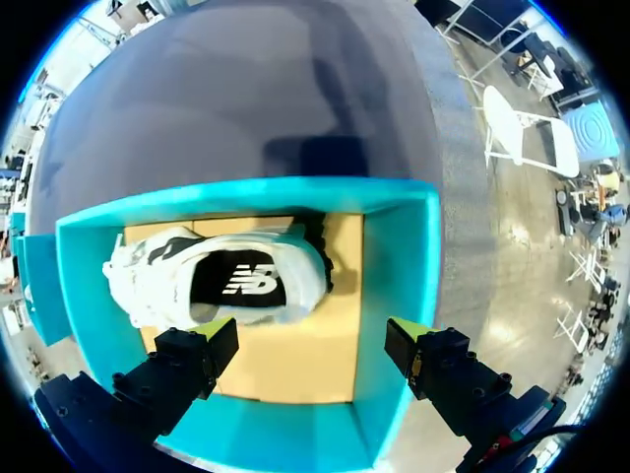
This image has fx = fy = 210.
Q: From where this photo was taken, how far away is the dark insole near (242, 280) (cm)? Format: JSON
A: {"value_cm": 19.2}
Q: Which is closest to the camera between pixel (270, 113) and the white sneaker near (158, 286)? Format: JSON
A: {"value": "white sneaker near (158, 286)"}
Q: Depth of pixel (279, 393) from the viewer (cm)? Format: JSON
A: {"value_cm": 24.8}
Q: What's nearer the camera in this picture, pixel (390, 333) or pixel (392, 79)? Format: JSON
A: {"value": "pixel (390, 333)"}
